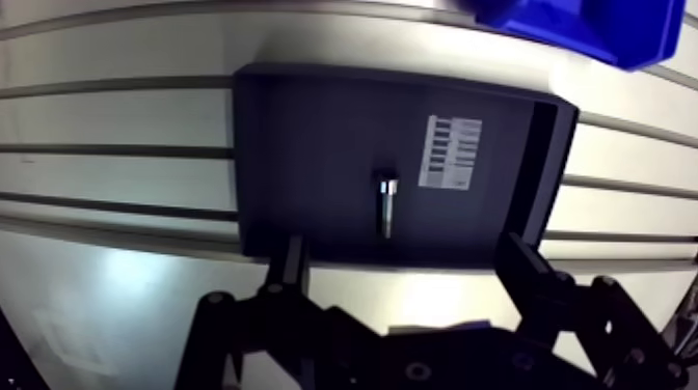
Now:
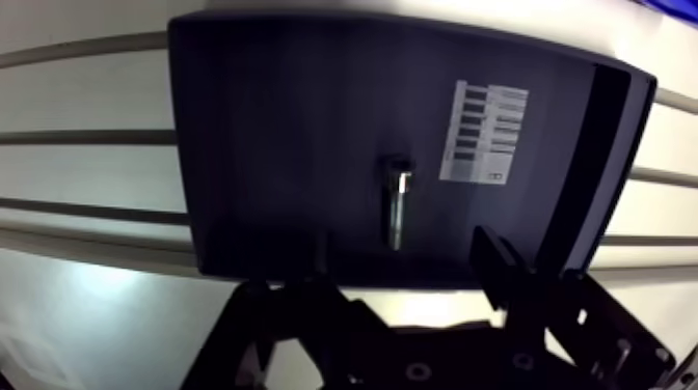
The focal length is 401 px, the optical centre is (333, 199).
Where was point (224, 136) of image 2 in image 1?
[265, 153]
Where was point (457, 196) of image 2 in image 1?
[432, 198]
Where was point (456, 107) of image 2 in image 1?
[429, 134]
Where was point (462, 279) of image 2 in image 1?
[438, 261]
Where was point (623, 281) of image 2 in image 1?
[576, 270]
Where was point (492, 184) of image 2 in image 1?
[458, 189]
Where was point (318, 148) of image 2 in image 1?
[332, 163]
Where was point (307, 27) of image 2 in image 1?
[326, 78]
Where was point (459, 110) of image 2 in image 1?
[431, 136]
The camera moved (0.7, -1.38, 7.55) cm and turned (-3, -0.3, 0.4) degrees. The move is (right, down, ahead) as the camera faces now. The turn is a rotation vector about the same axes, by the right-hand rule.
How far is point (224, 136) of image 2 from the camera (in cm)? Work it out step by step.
Same point in image 1: (265, 153)
Lens distortion: small
With the camera's turn undone = (265, 153) rotated by (3, 0.3, -0.4) degrees = (266, 132)
Parallax in x = 266 - 224 = 42 px
Pixels from centre = 266 - 333 = -67 px
Depth = (focal length · move right - pixels from centre · move ahead) / parallax = (401 · 0.7 - (-67) · 7.55) / 42 = (280.7 - (-505.85)) / 42 = 786.55 / 42 = 18.7 cm
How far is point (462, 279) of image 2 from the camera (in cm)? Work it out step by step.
Same point in image 1: (438, 261)
Lens distortion: small
With the camera's turn undone = (438, 261) rotated by (3, 0.3, -0.4) degrees = (440, 239)
Parallax in y = 239 - 279 = -40 px
Pixels from centre = 239 - 199 = 40 px
Depth = (focal length · move down - pixels from centre · move ahead) / parallax = (401 · (-1.38) - 40 · 7.55) / (-40) = (-553.38 - 302) / (-40) = -855.38 / (-40) = 21.4 cm
